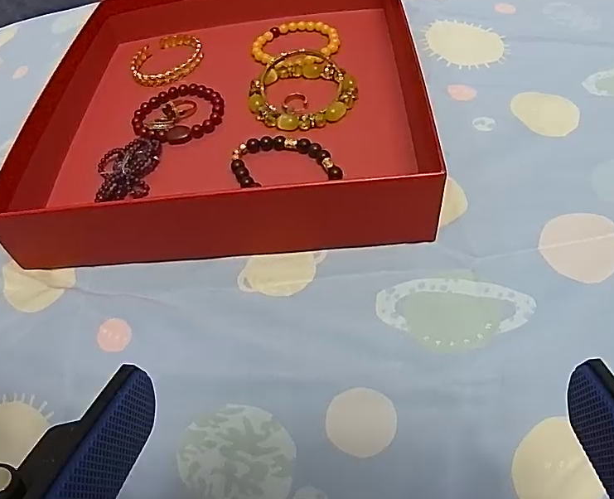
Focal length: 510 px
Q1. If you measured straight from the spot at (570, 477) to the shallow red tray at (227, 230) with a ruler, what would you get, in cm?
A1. 19.0 cm.

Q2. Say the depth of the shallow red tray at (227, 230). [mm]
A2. 244 mm.

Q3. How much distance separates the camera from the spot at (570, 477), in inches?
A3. 7.0 in.

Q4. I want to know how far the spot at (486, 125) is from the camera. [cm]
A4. 29.7 cm.

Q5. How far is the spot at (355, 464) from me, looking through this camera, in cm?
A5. 19.7 cm.

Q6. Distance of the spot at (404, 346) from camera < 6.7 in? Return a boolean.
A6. False

